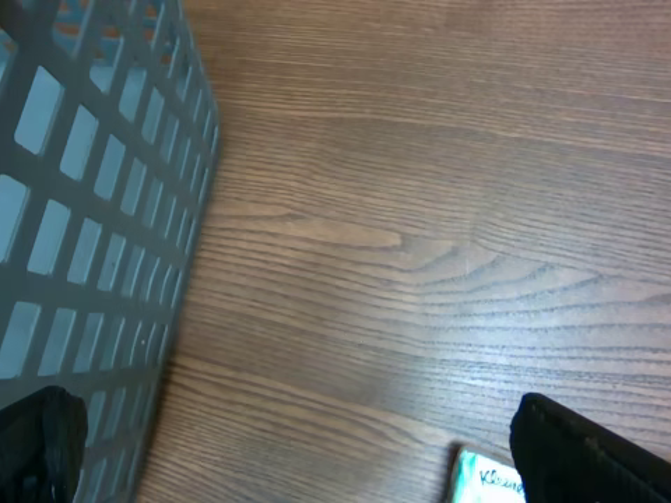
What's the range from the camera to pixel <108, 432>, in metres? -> About 0.230 metres
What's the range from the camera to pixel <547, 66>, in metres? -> About 0.354 metres
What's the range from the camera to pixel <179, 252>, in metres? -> About 0.299 metres
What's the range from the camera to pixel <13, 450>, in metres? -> About 0.071 metres
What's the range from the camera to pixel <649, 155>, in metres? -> About 0.333 metres
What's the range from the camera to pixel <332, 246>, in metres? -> About 0.334 metres
